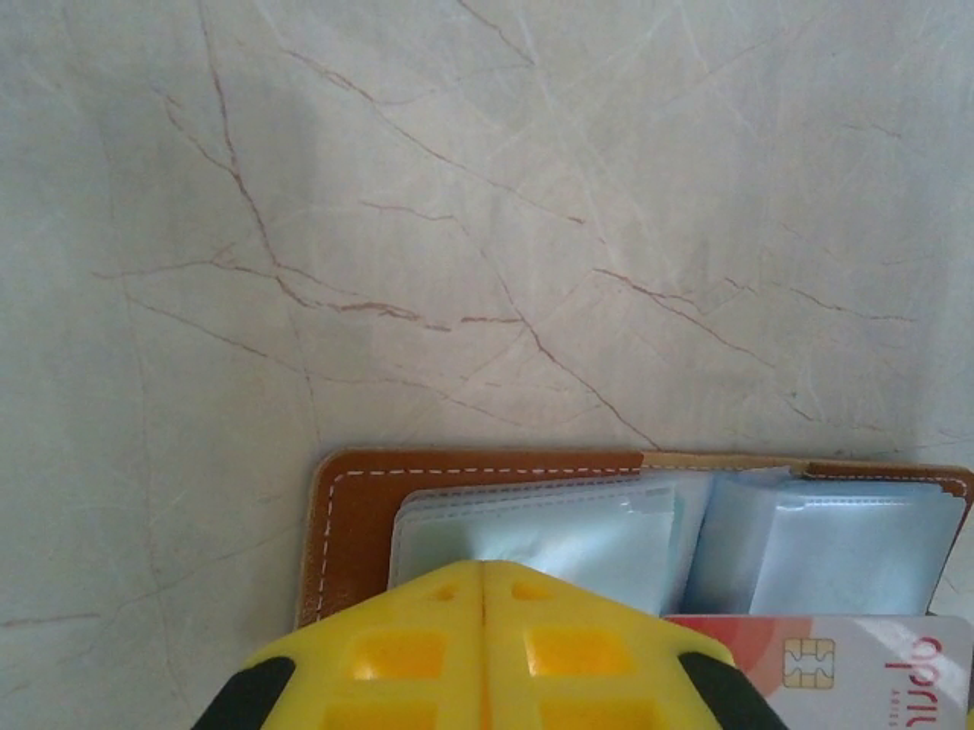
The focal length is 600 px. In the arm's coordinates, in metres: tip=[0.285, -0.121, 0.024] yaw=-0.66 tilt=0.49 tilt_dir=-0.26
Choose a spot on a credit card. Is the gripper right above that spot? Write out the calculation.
Credit card: pixel (853, 662)
Spot straight below the gripper: (460, 563)
Gap right in the picture ≈ 0.061 m
Gap up in the picture ≈ -0.020 m
Picture right, in the arm's axes = (cos(yaw), sin(yaw)) = (cos(-0.66), sin(-0.66)) = (0.790, -0.613)
Picture up, in the arm's axes = (-sin(yaw), cos(yaw)) = (0.613, 0.790)
Move = gap right × picture right + gap up × picture up = 0.061 × (0.790, -0.613) + (-0.020) × (0.613, 0.790) = (0.036, -0.053) m
Target = tip + move = (0.285, -0.121) + (0.036, -0.053) = (0.321, -0.174) m
Length of the move = √(0.036² + (-0.053)²) = 0.064 m
Lined up (within 0.02 m)? 0.064 ≥ 0.02, so no
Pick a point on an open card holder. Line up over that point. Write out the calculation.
Open card holder: pixel (343, 510)
Spot straight below the gripper: (460, 563)
Gap right in the picture ≈ -0.019 m
Gap up in the picture ≈ 0.016 m
Picture right, in the arm's axes = (cos(yaw), sin(yaw)) = (cos(-0.66), sin(-0.66)) = (0.790, -0.613)
Picture up, in the arm's axes = (-sin(yaw), cos(yaw)) = (0.613, 0.790)
Move = gap right × picture right + gap up × picture up = -0.019 × (0.790, -0.613) + 0.016 × (0.613, 0.790) = (-0.005, 0.024) m
Target = tip + move = (0.285, -0.121) + (-0.005, 0.024) = (0.280, -0.097) m
Length of the move = √((-0.005)² + 0.024²) = 0.025 m
Lined up already (within 0.02 m)? 0.025 ≥ 0.02, so no
